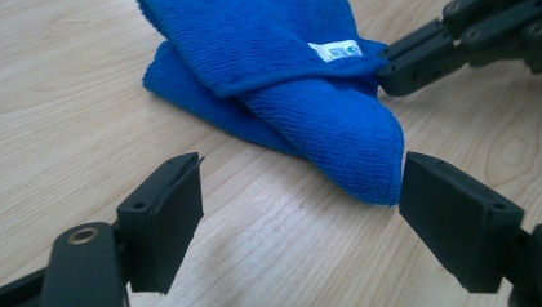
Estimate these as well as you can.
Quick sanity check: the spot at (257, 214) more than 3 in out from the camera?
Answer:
yes
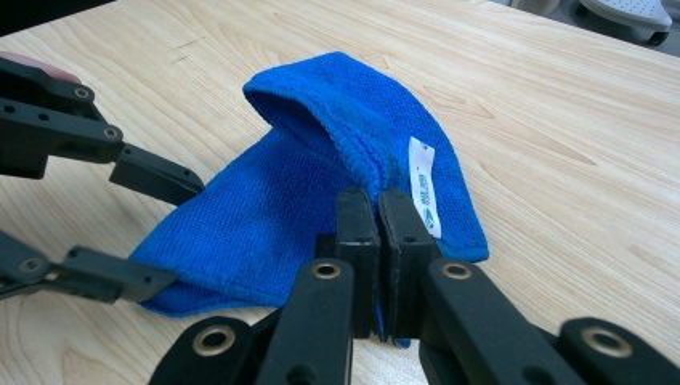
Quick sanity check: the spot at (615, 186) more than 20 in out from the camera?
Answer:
no
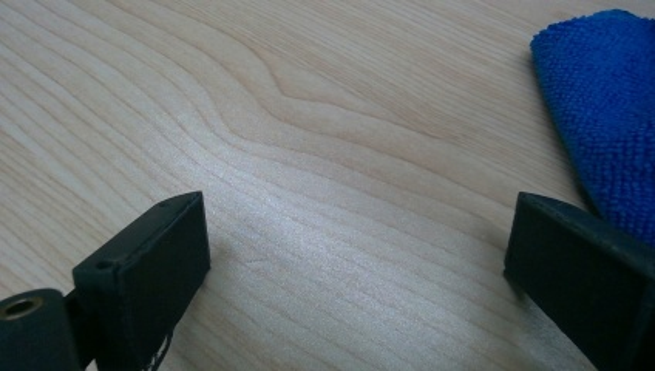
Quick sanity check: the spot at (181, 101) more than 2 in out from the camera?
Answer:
yes
